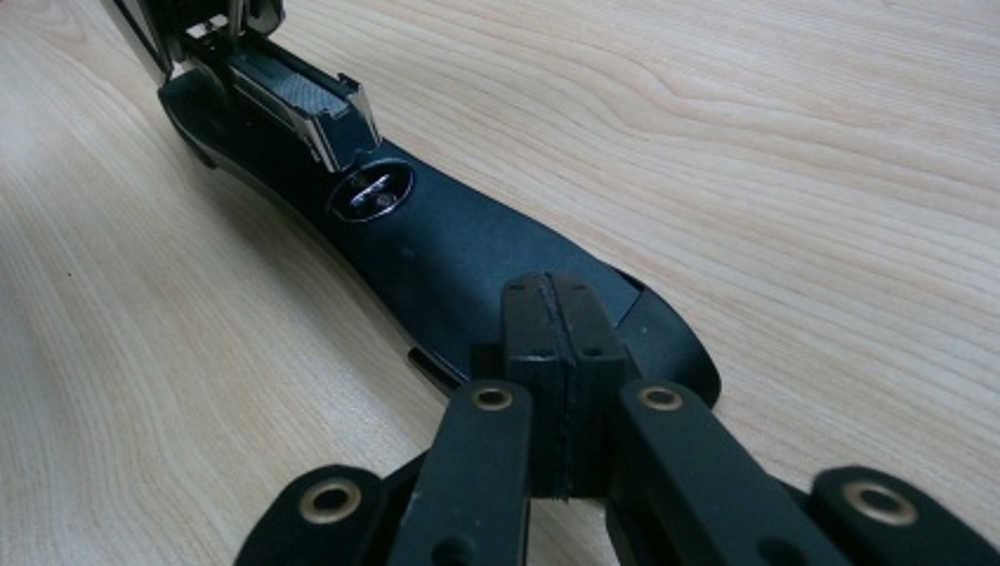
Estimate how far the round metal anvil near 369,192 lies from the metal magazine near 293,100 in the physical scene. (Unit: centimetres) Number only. 3.2
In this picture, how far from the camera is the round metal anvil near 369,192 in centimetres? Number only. 15.4
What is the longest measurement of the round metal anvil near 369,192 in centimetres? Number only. 2.6
